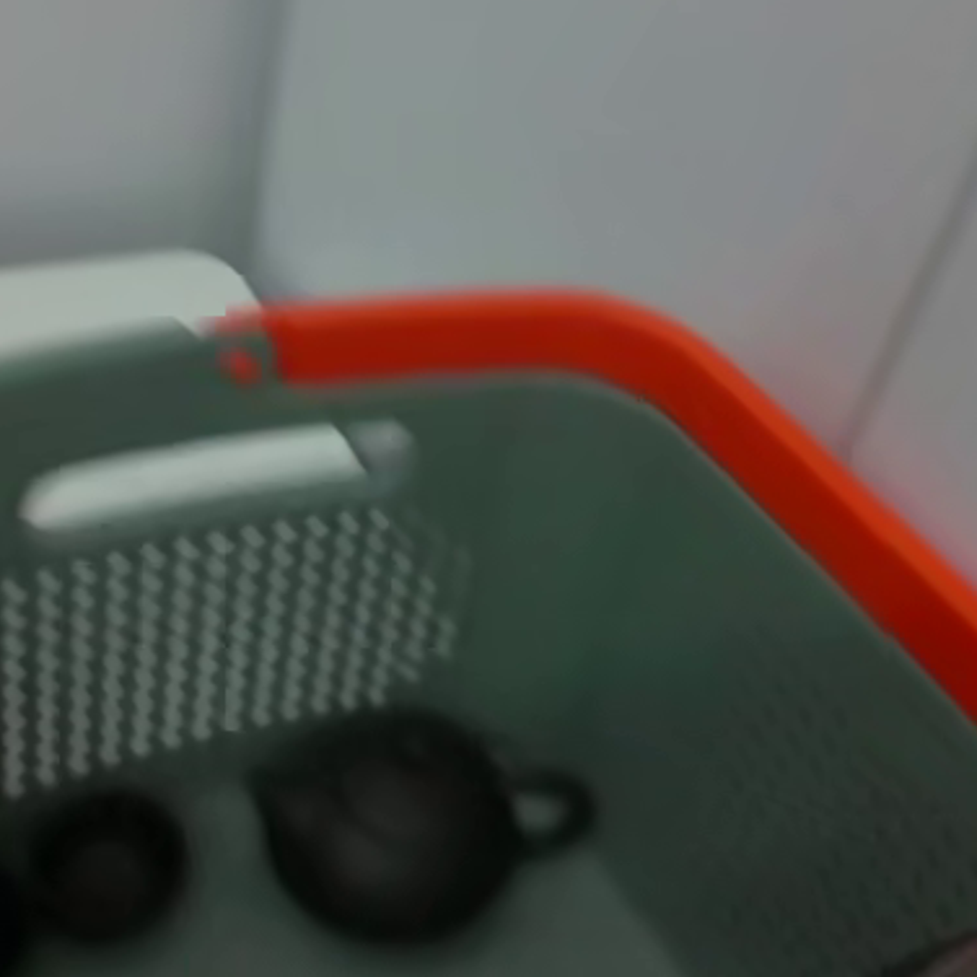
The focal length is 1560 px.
the dark teapot measured width: 0.073 m
camera range to the dark teapot: 0.466 m
